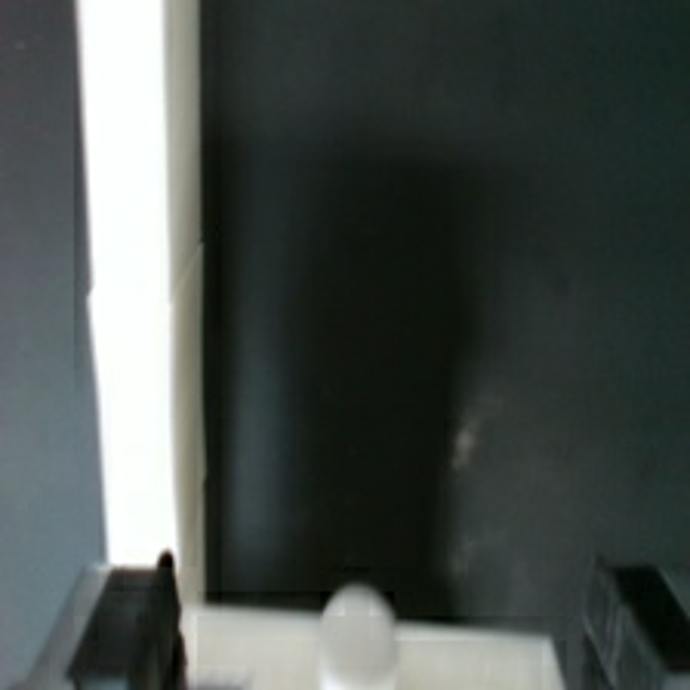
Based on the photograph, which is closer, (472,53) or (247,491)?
(472,53)

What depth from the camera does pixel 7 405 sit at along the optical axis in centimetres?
17.3

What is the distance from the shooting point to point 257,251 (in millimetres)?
160

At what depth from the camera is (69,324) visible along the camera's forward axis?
166mm

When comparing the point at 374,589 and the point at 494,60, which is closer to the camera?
the point at 494,60

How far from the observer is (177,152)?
5.36 inches

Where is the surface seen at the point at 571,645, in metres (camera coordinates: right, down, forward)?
(0.090, 0.070, 0.199)

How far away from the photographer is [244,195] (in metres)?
0.16

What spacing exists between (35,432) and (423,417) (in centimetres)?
14.0

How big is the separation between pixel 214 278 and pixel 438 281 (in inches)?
2.95

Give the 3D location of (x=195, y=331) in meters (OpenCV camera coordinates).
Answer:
(-0.050, -0.002, 0.159)

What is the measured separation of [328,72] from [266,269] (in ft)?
0.14

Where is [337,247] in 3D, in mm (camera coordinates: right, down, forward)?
(-4, -17, 160)

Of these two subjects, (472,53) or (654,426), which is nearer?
(472,53)

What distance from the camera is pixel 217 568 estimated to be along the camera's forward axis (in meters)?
0.19

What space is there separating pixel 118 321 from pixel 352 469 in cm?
8.4

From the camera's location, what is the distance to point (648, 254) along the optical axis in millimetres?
160

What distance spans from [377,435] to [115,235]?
9.3 cm

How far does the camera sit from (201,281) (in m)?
0.16

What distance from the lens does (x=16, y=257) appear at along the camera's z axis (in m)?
0.16
